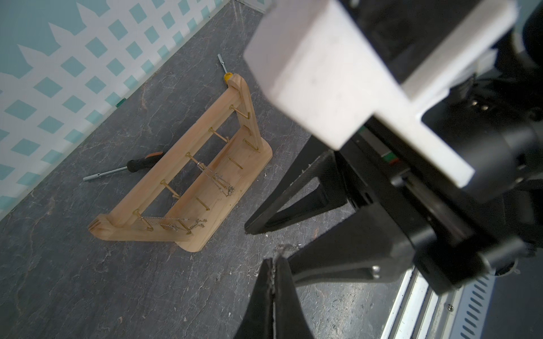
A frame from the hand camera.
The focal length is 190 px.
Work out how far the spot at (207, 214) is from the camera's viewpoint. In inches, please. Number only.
14.4
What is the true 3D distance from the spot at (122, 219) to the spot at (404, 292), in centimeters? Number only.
43.3
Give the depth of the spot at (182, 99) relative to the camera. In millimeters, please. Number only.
477
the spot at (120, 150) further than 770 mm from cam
Nope
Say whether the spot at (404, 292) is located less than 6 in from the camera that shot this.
Nope
